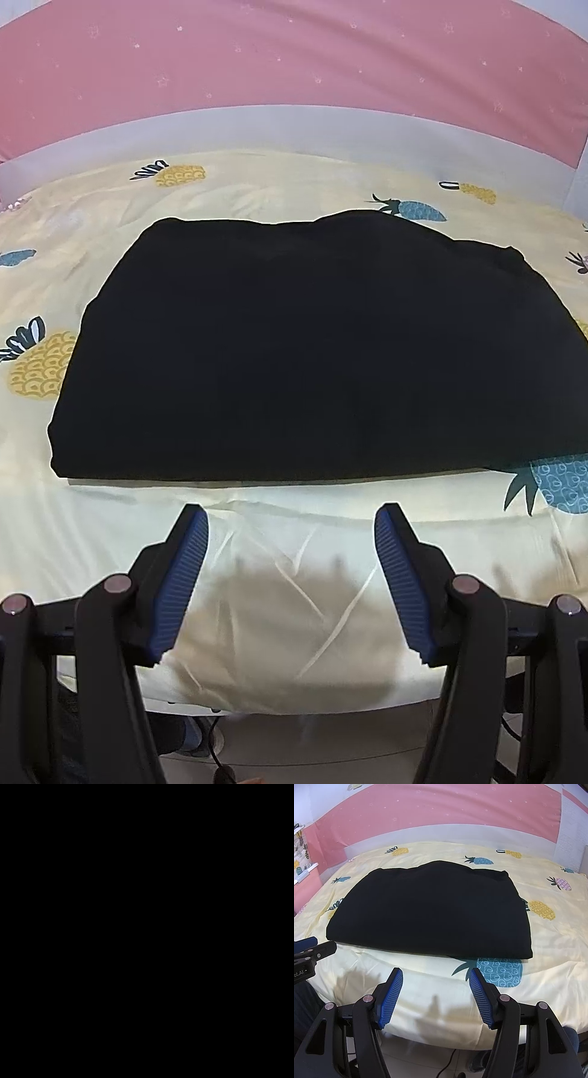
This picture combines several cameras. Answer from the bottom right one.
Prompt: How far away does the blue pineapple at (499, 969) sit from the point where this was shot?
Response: It's roughly 26.6 centimeters from the lens.

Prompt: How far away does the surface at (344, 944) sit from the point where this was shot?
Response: It's roughly 32.0 centimeters from the lens.

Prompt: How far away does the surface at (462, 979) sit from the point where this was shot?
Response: It's roughly 25.7 centimeters from the lens.

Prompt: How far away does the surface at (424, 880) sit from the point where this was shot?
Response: It's roughly 35.9 centimeters from the lens.

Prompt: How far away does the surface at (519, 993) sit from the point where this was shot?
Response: It's roughly 22.5 centimeters from the lens.

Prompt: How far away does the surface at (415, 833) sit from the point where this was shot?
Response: It's roughly 77.8 centimeters from the lens.

